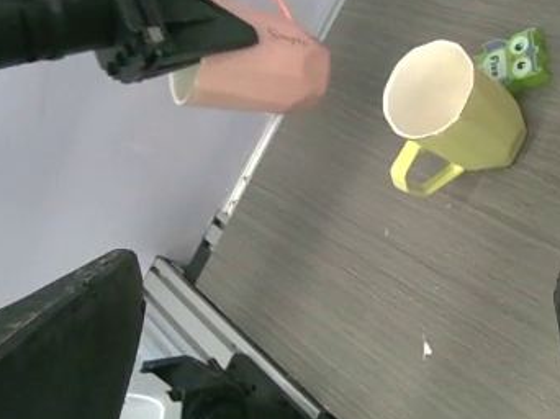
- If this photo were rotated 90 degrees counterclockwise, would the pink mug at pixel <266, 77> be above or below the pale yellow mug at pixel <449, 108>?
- below
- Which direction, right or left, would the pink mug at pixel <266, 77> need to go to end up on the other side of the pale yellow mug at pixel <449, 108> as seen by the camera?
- right
